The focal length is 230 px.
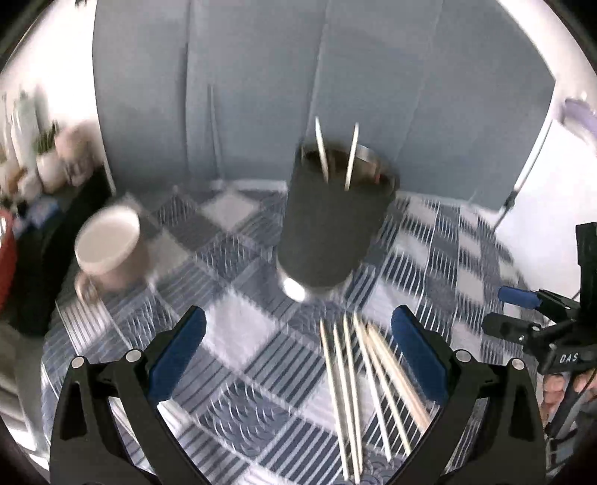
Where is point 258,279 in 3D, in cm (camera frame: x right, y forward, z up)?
(-5.1, 29.2, -4.7)

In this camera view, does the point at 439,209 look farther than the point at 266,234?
Yes

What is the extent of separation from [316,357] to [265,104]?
36.5 cm

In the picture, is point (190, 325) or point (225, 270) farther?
point (225, 270)

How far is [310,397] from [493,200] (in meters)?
0.819

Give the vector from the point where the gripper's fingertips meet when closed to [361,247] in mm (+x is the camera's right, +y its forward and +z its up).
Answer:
(68, 108, 31)

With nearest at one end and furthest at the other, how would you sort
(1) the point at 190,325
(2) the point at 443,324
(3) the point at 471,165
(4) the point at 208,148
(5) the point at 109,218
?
(1) the point at 190,325 < (5) the point at 109,218 < (2) the point at 443,324 < (4) the point at 208,148 < (3) the point at 471,165

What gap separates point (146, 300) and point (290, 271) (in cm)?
19.0

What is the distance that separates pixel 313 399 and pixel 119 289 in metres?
0.266

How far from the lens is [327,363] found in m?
0.230

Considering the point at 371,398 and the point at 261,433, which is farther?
the point at 371,398

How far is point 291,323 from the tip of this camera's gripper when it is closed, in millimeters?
142

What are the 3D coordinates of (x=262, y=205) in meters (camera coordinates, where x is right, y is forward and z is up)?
(-0.062, 0.396, 0.066)

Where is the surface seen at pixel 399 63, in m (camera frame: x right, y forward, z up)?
(0.173, 0.273, 0.307)

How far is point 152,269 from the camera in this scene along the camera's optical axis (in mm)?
268

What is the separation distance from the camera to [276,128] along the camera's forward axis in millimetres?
352

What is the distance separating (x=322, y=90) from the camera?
30.8 centimetres

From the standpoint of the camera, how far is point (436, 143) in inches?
15.89

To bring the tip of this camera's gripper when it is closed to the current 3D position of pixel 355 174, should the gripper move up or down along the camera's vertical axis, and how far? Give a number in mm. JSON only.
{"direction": "up", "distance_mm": 118}

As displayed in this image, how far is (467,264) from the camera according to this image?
0.390m

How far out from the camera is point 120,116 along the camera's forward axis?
0.263 m

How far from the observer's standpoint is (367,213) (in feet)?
0.650

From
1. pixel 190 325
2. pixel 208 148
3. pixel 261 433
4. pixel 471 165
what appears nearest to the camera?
pixel 190 325

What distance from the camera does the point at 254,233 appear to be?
348 mm

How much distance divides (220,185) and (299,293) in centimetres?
26.2

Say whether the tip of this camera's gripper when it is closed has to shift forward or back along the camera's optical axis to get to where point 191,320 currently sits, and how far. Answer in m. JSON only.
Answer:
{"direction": "back", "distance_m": 0.036}

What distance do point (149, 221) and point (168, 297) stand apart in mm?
155
